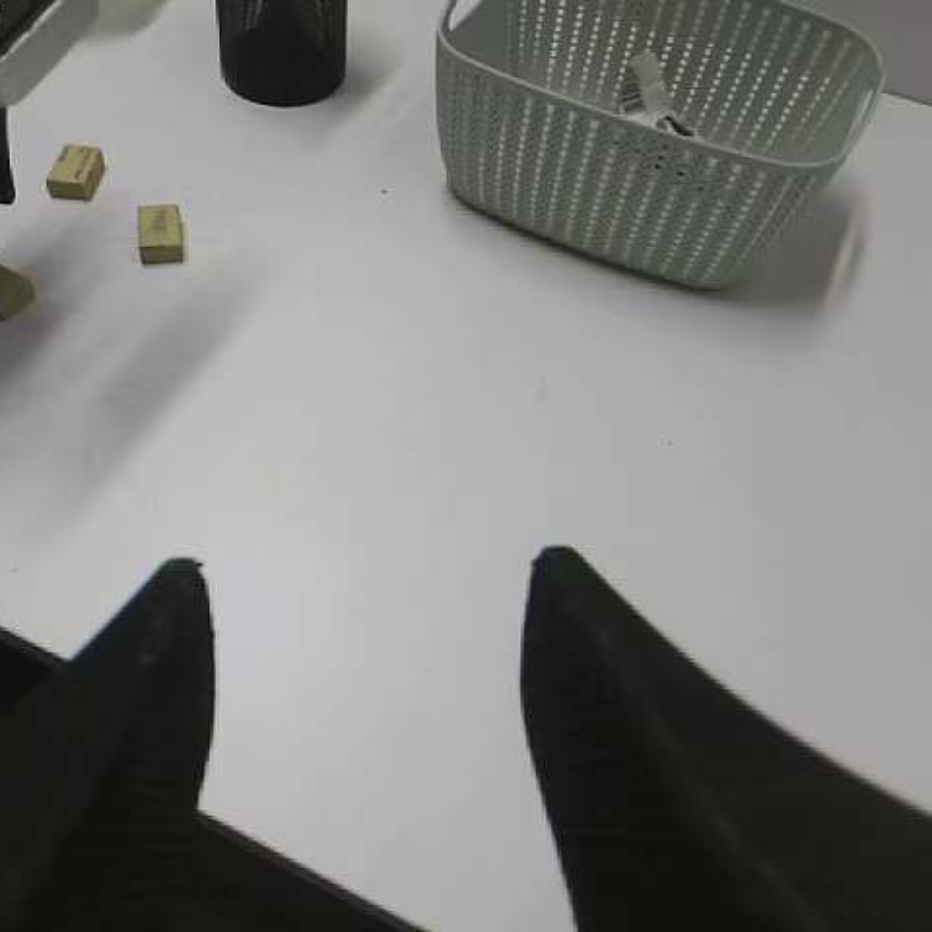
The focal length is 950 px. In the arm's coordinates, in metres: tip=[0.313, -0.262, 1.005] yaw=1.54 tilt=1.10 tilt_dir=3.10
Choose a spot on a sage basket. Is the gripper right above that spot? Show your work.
Sage basket: at (643, 175)
Spot straight below the gripper: below the picture
Gap right in the picture ~ 0.134 m
Gap up in the picture ~ 0.309 m
Picture right, in the arm's axes = (cos(yaw), sin(yaw)) = (cos(1.54), sin(1.54)) = (0.031, 1.000)
Picture up, in the arm's axes = (-sin(yaw), cos(yaw)) = (-1.000, 0.031)
Move = gap right * picture right + gap up * picture up = 0.134 * (0.031, 1.000) + 0.309 * (-1.000, 0.031) = (-0.305, 0.144) m
Goal = tip + move = (0.313, -0.262) + (-0.305, 0.144) = (0.008, -0.118) m
Length of the move = sqrt((-0.305)**2 + 0.144**2) = 0.337 m
Lined up (within 0.02 m)? 0.337 >= 0.02, so no
